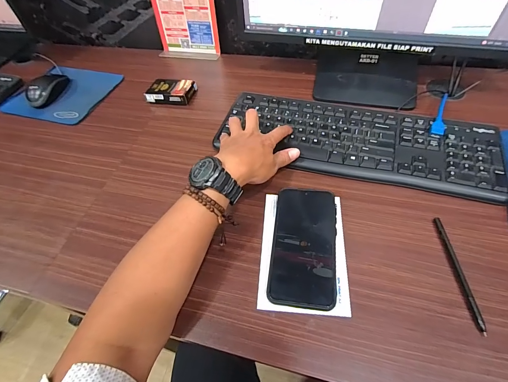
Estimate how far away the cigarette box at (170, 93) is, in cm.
58.0
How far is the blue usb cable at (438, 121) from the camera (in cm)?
45.4
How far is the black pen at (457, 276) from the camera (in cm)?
33.4
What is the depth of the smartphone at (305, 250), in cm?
36.6
